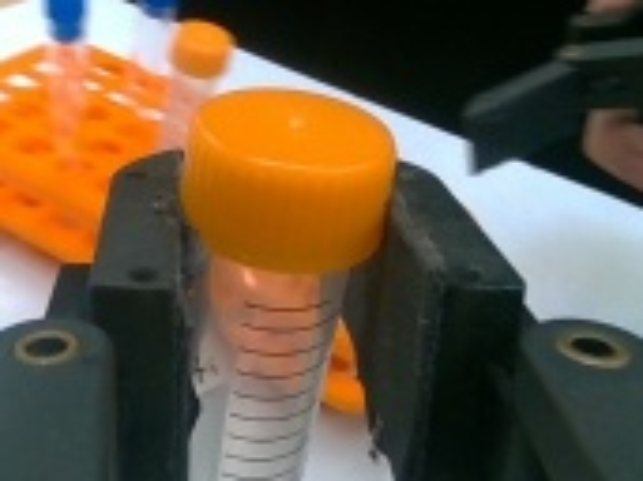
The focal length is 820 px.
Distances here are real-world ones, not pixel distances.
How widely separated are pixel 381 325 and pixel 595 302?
0.372m

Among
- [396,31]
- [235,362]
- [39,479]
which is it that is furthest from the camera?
[396,31]

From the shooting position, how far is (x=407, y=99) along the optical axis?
1.208 meters

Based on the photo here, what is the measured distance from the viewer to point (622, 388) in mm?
71

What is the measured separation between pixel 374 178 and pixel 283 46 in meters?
1.218

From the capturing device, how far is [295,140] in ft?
0.296

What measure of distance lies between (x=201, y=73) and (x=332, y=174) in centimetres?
20.0

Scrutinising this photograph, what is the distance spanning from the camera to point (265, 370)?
98 millimetres

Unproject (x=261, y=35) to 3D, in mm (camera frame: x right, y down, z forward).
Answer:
(-97, -323, 1278)

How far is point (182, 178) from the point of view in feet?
0.309

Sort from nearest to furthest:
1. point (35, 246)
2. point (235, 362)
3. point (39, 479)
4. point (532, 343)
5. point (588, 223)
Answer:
point (39, 479) → point (532, 343) → point (235, 362) → point (35, 246) → point (588, 223)

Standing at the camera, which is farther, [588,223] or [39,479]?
[588,223]

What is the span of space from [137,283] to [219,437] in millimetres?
33

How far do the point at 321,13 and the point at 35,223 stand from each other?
0.940 metres

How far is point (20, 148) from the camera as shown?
34.5 cm

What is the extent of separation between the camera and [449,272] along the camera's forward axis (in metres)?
0.080

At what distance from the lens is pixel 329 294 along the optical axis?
9.6 cm

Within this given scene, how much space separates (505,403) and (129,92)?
13.87 inches

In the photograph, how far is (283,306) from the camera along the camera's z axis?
0.094m

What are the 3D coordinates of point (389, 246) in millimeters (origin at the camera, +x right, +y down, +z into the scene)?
(7, 1, 93)

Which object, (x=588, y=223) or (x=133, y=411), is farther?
(x=588, y=223)

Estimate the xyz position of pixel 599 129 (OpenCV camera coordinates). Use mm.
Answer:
(89, -37, 285)

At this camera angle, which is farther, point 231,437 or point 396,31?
point 396,31
